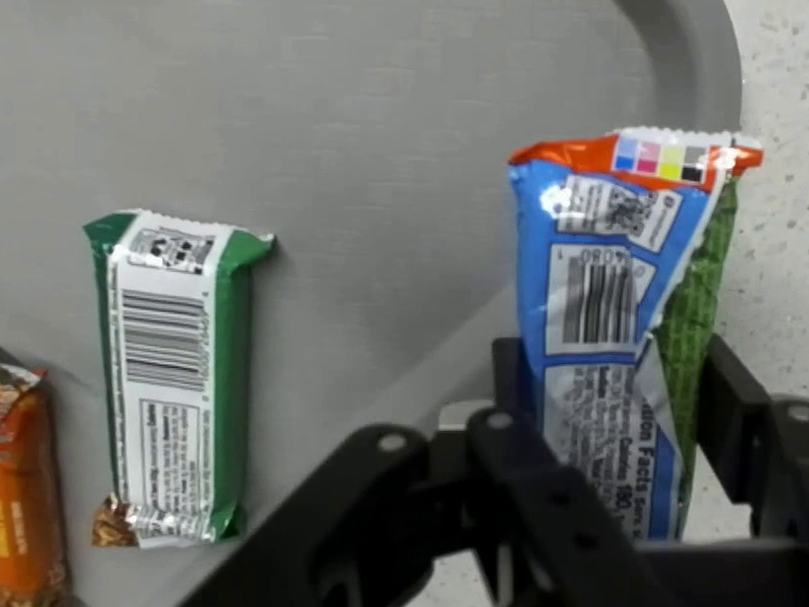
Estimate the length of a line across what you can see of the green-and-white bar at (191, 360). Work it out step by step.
Actual size ≈ 11.4 cm
Endpoints: (179, 218), (207, 542)
Size in pixels = √((207 - 179)² + (542 - 218)²) = 325 px
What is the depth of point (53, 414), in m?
0.262
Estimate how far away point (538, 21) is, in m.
0.202
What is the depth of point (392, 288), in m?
0.235
